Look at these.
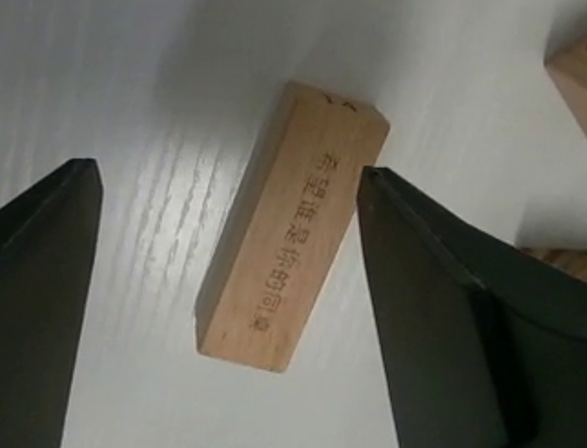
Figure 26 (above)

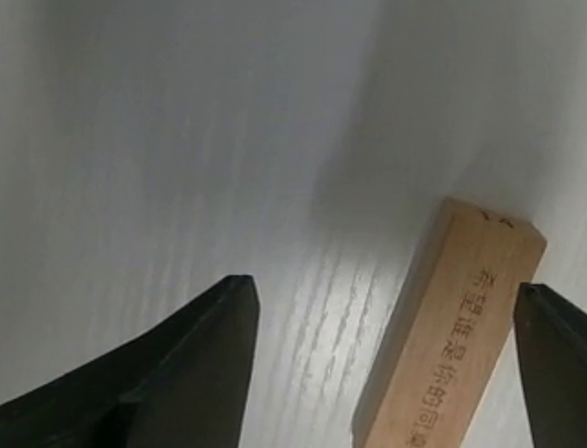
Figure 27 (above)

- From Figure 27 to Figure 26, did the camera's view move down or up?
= down
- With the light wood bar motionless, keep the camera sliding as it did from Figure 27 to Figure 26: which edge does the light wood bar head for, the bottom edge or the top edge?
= the top edge
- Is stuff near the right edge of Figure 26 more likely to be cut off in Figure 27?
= yes
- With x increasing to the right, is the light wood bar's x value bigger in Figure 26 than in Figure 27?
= no
